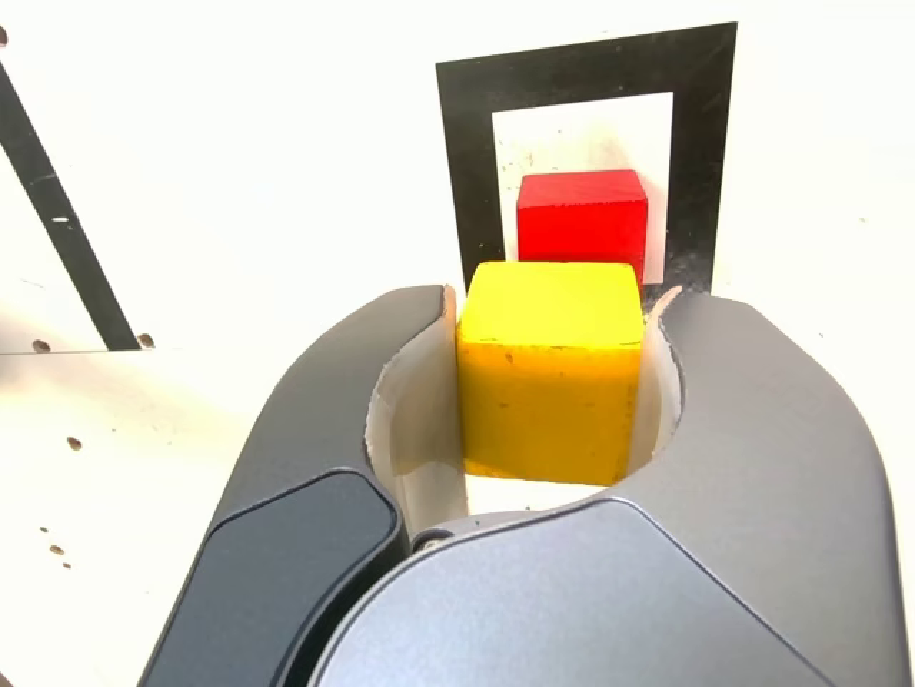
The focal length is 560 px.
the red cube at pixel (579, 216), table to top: 0.045 m.
